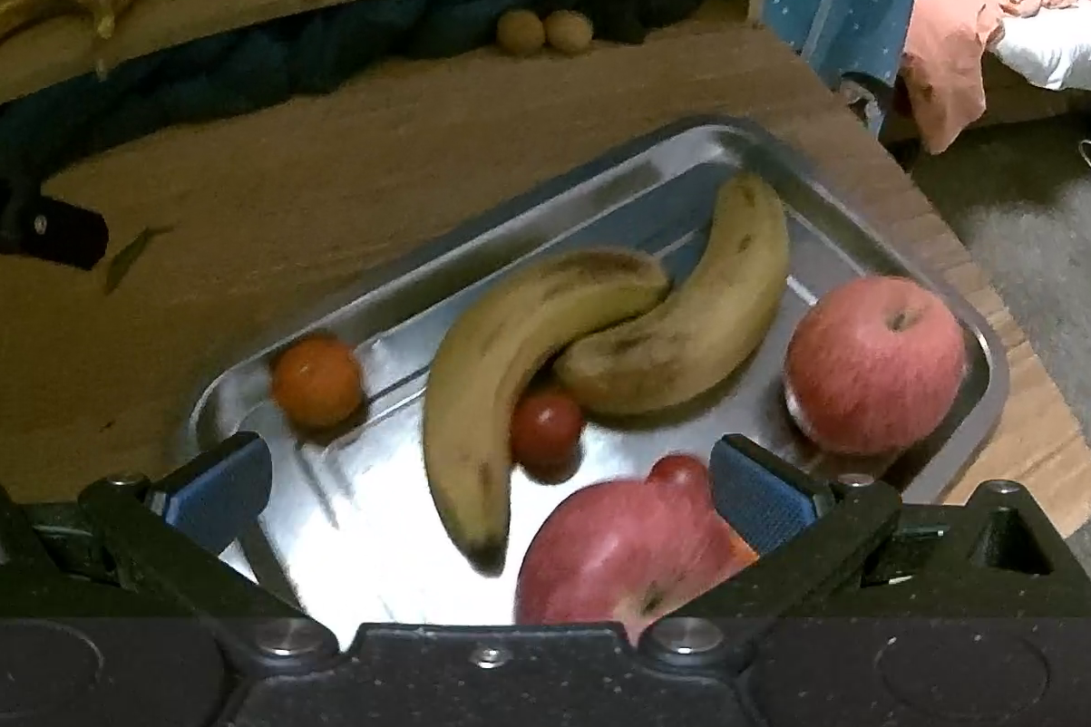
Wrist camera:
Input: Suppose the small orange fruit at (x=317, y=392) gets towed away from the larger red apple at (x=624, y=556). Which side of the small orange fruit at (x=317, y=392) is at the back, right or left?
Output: Right.
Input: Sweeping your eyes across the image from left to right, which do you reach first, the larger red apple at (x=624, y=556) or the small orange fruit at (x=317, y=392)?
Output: The small orange fruit.
